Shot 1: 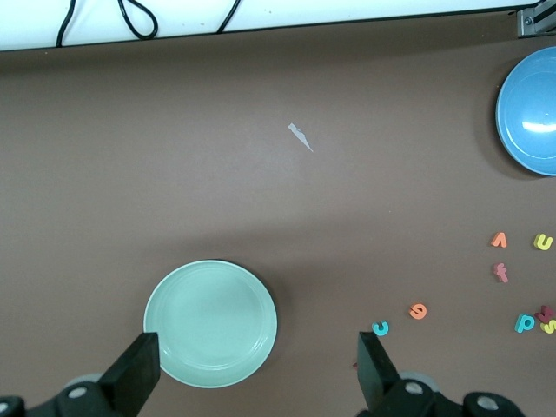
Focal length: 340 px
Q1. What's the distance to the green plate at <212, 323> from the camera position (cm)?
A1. Estimated at 52.3 centimetres.

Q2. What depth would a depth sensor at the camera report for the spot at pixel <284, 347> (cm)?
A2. It's 53.7 centimetres away.

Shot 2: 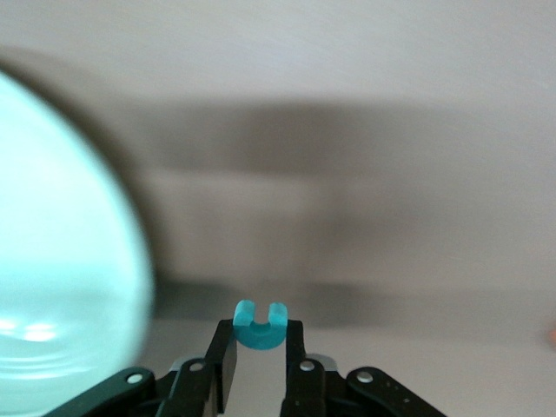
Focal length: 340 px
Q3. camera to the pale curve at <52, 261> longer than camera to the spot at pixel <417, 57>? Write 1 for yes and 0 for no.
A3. 1

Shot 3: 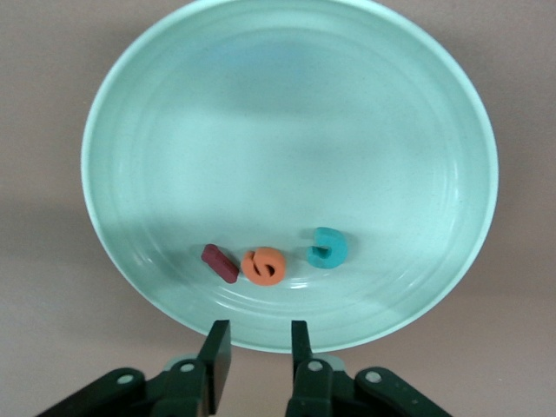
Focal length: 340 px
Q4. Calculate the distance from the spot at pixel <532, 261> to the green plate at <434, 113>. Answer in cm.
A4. Somewhere around 12.1 centimetres.

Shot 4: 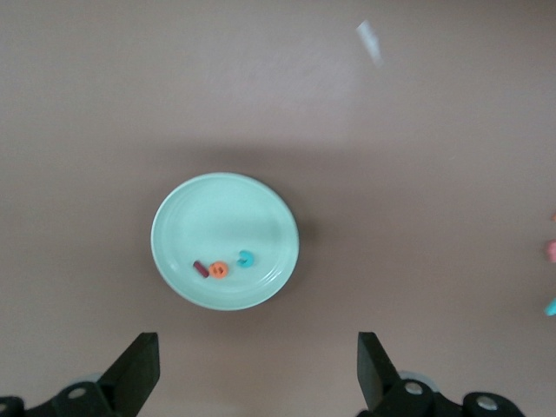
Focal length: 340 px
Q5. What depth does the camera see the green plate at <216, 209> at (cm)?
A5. Somewhere near 45.9 centimetres.

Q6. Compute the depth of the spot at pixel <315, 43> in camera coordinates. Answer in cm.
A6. Depth: 40.3 centimetres.

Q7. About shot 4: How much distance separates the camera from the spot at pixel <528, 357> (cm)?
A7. Looks like 54.0 centimetres.

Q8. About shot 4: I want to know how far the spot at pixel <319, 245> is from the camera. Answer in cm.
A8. Looks like 48.1 centimetres.

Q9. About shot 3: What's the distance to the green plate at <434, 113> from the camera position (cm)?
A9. Roughly 14.8 centimetres from the viewpoint.

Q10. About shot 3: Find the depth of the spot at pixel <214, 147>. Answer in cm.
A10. Somewhere near 17.0 centimetres.

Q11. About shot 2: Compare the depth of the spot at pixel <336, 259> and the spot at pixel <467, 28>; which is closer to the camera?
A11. It looks like the spot at pixel <467, 28> is nearer.

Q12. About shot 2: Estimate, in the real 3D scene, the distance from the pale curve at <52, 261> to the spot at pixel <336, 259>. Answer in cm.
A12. ~14.6 centimetres

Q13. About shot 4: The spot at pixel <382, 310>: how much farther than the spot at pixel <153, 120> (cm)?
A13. The spot at pixel <382, 310> sits 8.3 centimetres further back.

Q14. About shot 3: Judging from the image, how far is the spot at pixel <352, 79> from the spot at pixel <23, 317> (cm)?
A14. That's roughly 28.7 centimetres.

